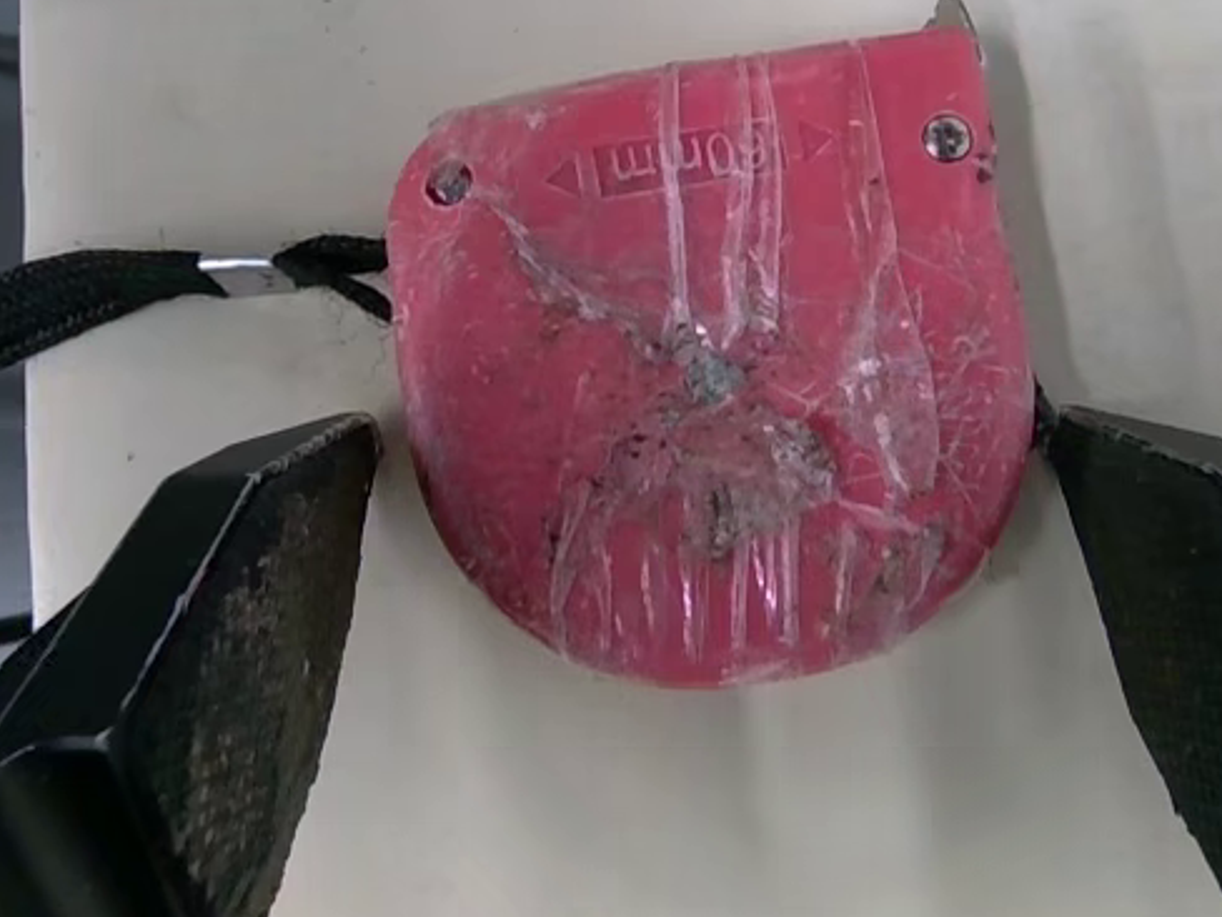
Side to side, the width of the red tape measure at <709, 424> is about 0.057 m.
